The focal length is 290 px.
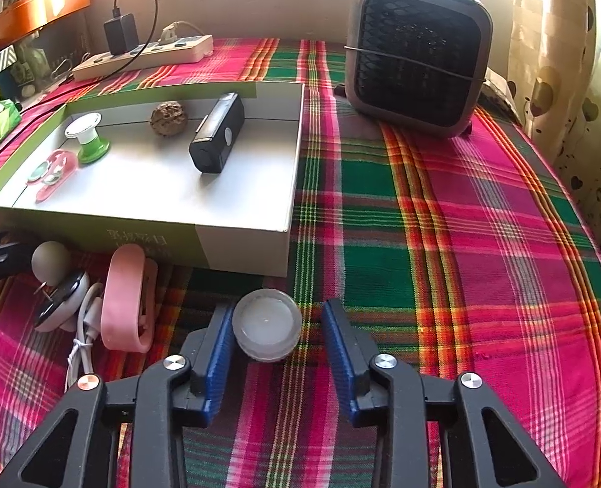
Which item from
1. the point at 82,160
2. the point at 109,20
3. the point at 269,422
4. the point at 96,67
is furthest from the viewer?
the point at 96,67

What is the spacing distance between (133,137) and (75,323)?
0.556 feet

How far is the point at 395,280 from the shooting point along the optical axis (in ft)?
0.467

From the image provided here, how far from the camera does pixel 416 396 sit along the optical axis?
0.065 meters

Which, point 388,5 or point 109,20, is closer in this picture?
point 388,5

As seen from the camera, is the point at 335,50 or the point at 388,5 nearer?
the point at 388,5

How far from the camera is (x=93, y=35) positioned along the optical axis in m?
0.401

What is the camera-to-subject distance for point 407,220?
167mm

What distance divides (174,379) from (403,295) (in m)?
0.109

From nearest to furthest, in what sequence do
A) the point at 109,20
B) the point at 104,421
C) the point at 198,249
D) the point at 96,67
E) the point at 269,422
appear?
the point at 104,421 < the point at 269,422 < the point at 198,249 < the point at 109,20 < the point at 96,67

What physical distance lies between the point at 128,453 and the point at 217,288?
0.295 feet

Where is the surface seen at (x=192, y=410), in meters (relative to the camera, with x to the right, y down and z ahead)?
(-0.027, 0.044, 0.064)

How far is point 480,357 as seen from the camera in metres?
0.117

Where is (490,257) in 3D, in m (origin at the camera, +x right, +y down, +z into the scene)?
(0.117, 0.009, 0.153)

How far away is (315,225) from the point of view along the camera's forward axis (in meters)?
0.161

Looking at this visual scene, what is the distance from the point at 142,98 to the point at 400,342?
0.261 meters

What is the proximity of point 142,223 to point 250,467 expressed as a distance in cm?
11.0

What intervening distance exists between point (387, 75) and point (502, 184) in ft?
0.427

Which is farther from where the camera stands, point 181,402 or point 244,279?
point 244,279

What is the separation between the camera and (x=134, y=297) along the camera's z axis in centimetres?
10.4

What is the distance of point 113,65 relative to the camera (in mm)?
326

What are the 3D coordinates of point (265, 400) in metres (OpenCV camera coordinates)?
(-0.013, 0.063, 0.106)

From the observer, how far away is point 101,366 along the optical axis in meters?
0.104
